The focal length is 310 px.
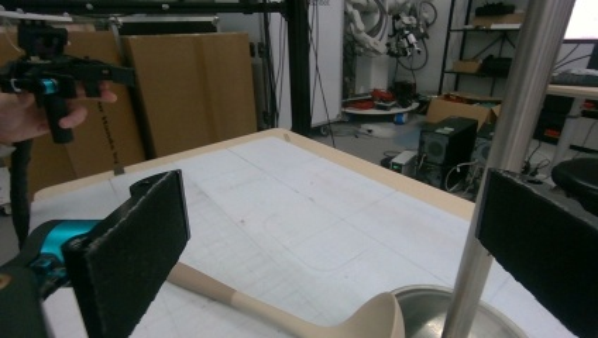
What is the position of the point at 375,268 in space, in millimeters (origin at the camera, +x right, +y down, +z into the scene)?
(90, 116, 356)

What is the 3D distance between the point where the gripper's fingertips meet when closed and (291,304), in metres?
0.24

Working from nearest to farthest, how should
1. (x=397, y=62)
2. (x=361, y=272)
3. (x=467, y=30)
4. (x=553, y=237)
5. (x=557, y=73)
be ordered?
(x=553, y=237) < (x=361, y=272) < (x=557, y=73) < (x=467, y=30) < (x=397, y=62)

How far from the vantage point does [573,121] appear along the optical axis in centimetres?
152.5

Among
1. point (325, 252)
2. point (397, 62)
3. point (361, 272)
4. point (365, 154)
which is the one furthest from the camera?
point (397, 62)

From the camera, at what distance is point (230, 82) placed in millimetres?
2063

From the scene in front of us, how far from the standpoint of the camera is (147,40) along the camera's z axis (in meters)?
1.66

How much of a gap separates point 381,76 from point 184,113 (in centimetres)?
224.0

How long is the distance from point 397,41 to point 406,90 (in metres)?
0.54

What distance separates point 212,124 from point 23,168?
1.57 metres

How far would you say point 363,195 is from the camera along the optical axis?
51.2 centimetres

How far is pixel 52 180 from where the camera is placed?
57.98 inches

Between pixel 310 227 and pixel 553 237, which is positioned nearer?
pixel 553 237

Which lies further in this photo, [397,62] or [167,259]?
[397,62]

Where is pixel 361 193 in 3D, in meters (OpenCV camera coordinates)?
(0.106, 0.042, 0.516)

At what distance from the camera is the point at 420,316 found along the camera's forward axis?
0.948 ft

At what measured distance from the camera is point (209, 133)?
2.04m

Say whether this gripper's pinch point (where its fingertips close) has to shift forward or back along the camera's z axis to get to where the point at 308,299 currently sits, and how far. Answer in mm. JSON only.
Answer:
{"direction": "forward", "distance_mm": 207}

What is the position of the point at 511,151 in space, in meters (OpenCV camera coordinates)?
(0.121, -0.010, 0.174)

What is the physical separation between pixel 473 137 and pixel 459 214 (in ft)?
5.27

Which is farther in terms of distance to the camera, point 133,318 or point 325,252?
point 325,252

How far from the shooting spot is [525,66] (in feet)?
0.51

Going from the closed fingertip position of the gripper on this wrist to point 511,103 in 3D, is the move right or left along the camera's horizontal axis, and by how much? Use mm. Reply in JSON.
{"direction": "right", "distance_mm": 107}

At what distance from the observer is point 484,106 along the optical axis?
8.123 ft

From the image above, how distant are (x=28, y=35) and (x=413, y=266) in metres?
0.55

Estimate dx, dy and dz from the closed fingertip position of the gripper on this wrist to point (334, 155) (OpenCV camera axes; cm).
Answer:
(7.1, -3.5, 56.3)

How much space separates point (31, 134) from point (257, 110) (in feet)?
6.38
